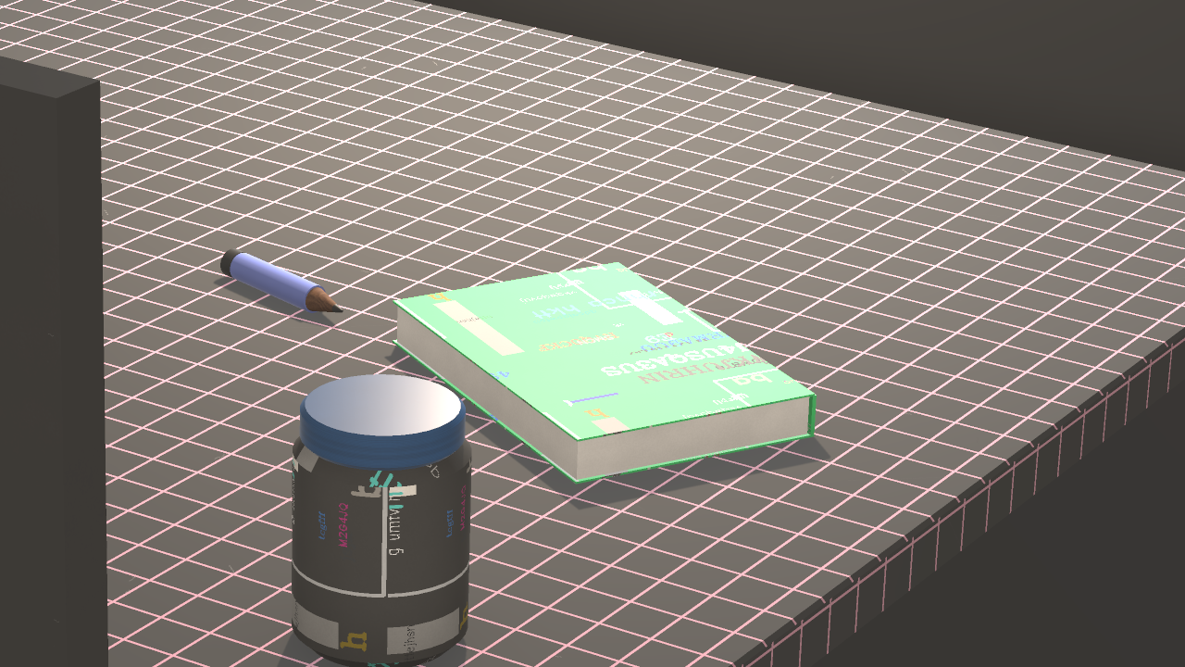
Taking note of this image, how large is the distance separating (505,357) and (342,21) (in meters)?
0.579

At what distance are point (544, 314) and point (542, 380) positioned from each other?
81 mm

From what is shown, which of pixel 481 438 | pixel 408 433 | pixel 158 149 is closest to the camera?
pixel 408 433

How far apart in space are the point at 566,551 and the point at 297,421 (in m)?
0.182

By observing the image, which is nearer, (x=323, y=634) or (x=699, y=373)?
(x=323, y=634)

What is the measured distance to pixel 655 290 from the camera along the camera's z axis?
1967 millimetres

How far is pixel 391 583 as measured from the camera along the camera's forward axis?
63.36 inches

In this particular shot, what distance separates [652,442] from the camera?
71.67 inches

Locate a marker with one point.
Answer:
(277, 282)

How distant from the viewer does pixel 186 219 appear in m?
2.099

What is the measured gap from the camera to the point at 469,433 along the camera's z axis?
6.082 ft

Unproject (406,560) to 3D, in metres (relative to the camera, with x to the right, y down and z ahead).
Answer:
(-0.074, 0.090, 1.607)

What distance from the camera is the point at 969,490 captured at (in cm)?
181.5

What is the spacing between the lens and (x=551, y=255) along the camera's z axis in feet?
6.783

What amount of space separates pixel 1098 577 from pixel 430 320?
56.6cm

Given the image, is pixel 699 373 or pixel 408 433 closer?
pixel 408 433

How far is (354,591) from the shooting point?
1.611 metres

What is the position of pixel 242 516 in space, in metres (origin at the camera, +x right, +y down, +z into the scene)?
(-0.153, 0.080, 1.762)
